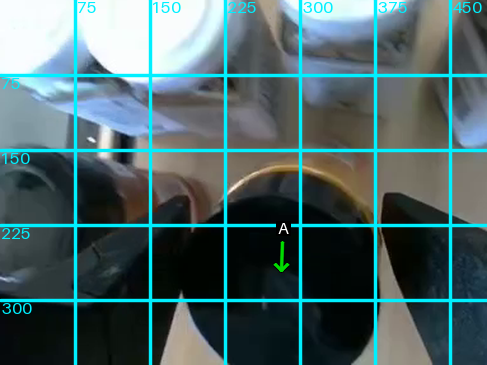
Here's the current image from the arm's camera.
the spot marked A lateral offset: 0.4cm left
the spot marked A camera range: 7.7cm
